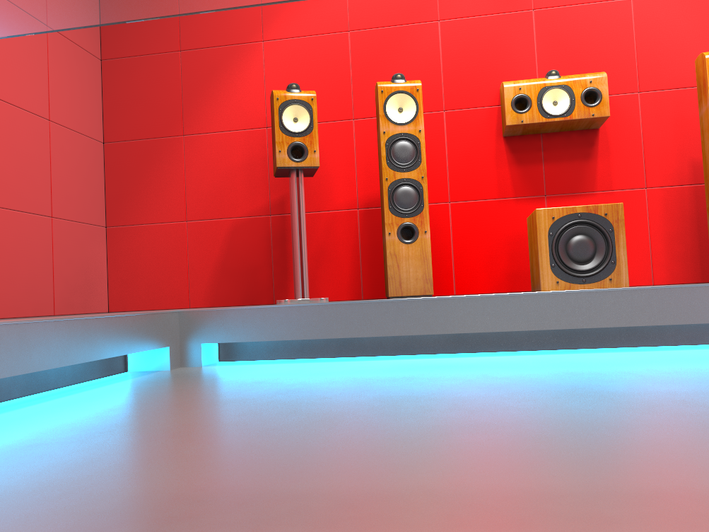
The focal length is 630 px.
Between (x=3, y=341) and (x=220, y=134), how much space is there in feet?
7.03

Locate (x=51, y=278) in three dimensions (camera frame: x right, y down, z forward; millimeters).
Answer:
(-1527, 62, 3162)

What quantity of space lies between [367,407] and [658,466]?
73 centimetres

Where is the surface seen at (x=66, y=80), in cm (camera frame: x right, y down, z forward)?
(-155, -100, 339)

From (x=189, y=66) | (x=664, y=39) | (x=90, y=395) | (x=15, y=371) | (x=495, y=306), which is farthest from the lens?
(x=189, y=66)

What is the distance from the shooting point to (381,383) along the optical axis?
6.30 ft

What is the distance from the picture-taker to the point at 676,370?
1.89 meters

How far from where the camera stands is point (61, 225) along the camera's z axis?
10.7ft

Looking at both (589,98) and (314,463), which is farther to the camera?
(589,98)

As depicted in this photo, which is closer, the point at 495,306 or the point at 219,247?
the point at 495,306

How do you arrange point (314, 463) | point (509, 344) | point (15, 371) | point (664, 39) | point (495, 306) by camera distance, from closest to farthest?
point (314, 463) < point (15, 371) < point (495, 306) < point (509, 344) < point (664, 39)

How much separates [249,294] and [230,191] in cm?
60

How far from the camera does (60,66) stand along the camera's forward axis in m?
3.34

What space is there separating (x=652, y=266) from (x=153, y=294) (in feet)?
8.91

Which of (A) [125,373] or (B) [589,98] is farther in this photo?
(B) [589,98]

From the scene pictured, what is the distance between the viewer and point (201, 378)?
2287 mm

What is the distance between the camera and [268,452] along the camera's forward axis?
3.68ft

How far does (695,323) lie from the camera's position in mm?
2415

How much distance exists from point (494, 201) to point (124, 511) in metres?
2.79

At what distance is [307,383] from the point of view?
2.02 meters

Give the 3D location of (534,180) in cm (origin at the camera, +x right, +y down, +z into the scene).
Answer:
(95, -45, 330)

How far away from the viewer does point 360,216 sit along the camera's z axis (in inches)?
136

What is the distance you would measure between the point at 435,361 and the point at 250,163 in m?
1.72
